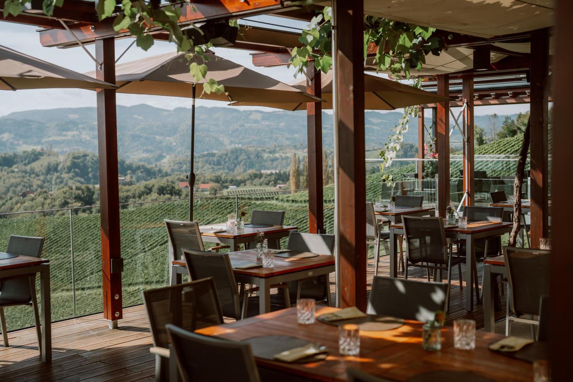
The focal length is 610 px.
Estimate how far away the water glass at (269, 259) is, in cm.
463.3
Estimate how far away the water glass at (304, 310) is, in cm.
308.8
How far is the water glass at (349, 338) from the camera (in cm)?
256.4
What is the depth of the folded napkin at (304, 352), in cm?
252.7
